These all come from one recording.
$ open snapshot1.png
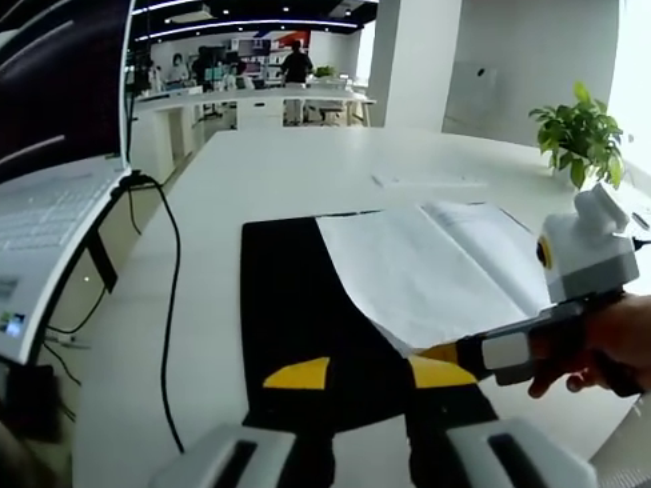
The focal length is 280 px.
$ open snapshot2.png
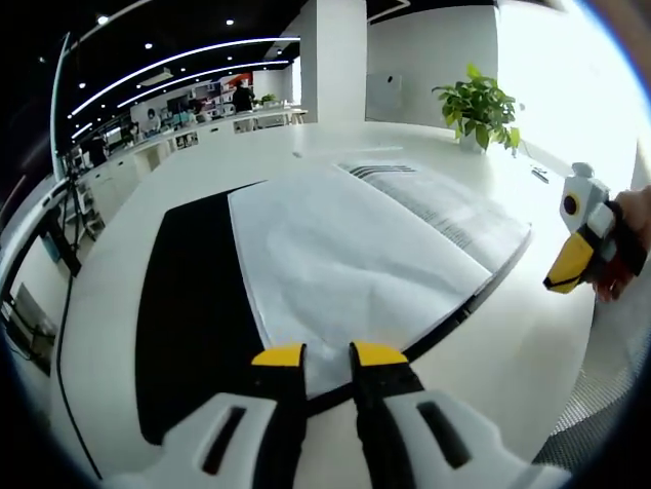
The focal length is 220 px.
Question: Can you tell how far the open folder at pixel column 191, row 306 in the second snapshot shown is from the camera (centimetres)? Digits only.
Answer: 14.4

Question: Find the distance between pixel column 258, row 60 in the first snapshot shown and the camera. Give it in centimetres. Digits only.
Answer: 410.3

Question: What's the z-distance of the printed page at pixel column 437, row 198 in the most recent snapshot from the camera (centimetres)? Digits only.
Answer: 25.9

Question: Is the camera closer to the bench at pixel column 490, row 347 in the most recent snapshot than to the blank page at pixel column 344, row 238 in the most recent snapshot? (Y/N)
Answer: Y

